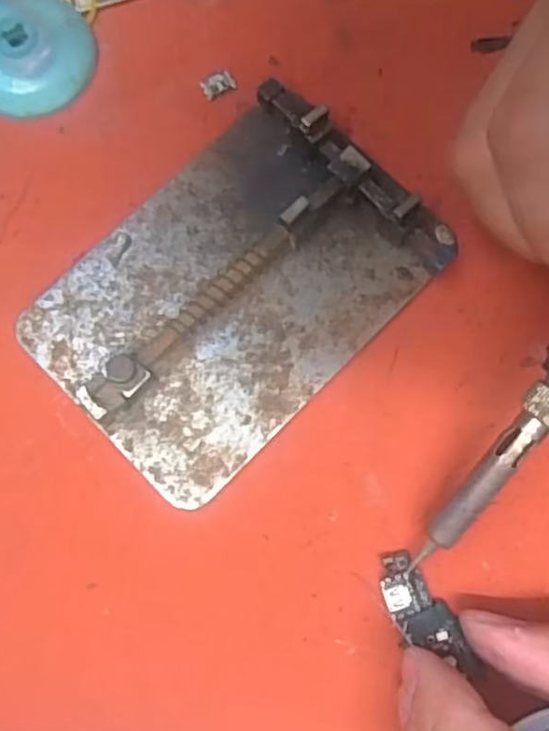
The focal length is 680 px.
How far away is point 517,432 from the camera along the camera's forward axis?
17.5 cm

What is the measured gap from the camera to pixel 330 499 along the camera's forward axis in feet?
0.65

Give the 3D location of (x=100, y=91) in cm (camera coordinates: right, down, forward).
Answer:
(-5.8, -9.0, 22.5)

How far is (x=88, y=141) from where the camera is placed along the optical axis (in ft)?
0.73

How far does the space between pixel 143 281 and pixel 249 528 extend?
8.0 cm

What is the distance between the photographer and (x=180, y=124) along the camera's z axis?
224 millimetres

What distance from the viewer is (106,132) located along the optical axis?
0.22m

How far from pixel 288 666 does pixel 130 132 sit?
171mm

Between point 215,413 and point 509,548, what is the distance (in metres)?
0.09

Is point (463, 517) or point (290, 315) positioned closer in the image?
point (463, 517)

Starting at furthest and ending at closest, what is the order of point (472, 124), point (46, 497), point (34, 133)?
1. point (34, 133)
2. point (46, 497)
3. point (472, 124)

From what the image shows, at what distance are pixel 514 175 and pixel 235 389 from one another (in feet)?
0.31

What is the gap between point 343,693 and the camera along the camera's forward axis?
18.6cm

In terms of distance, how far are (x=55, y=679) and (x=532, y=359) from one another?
16.3 cm

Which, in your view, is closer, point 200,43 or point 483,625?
point 483,625

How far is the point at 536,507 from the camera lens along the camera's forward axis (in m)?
0.20

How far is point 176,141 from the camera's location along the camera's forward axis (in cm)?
22.2

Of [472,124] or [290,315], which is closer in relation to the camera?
[472,124]

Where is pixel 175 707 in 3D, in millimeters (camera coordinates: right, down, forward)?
(-27, 92, 184)

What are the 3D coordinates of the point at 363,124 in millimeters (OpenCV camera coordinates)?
(29, -79, 224)

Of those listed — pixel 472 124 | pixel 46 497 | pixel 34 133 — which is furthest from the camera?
pixel 34 133

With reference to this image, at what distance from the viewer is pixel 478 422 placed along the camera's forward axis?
0.20m
